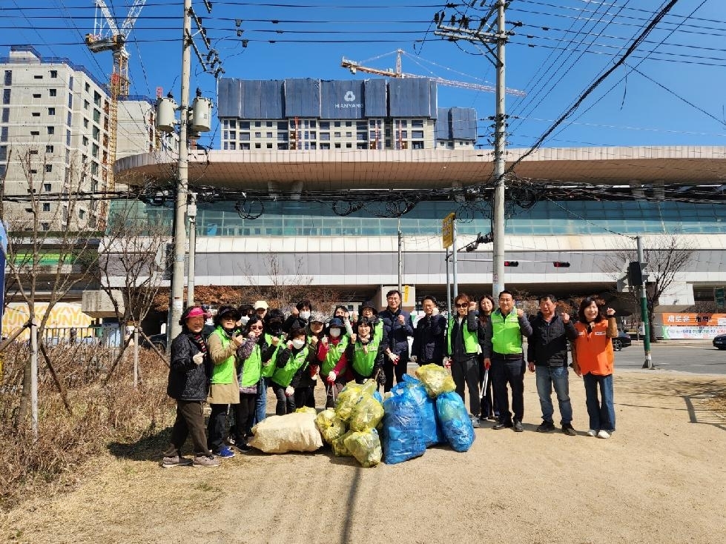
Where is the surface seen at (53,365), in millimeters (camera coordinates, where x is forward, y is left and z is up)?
(8812, 5190, -1574)

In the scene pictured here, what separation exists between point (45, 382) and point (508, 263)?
1787 centimetres

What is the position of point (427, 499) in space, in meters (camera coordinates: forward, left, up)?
(4.49, -0.55, -1.95)

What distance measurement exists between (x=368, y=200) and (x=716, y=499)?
46.5 ft

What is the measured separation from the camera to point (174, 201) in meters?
13.4

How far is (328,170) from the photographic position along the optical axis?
4356 centimetres

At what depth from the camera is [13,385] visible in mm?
7266

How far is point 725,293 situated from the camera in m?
42.3

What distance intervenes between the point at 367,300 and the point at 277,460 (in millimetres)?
41728

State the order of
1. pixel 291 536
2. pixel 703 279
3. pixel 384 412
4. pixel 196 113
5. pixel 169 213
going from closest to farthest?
pixel 291 536 → pixel 384 412 → pixel 196 113 → pixel 169 213 → pixel 703 279

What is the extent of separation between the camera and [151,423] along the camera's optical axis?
700 centimetres

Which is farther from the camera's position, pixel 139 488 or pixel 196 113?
pixel 196 113

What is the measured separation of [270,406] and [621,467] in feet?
19.6

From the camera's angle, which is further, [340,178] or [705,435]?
[340,178]

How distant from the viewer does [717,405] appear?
329 inches

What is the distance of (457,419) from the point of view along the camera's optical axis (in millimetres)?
5898

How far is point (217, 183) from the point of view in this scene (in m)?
45.0

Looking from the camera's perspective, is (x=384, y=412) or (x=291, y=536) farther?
(x=384, y=412)

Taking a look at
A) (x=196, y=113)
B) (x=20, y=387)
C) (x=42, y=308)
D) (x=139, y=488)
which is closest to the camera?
(x=139, y=488)

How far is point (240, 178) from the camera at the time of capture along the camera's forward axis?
43812 mm

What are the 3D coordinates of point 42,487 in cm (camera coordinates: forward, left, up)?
(462, 282, -190)

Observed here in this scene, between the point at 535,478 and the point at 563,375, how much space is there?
207 centimetres

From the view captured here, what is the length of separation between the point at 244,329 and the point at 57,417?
2288 mm
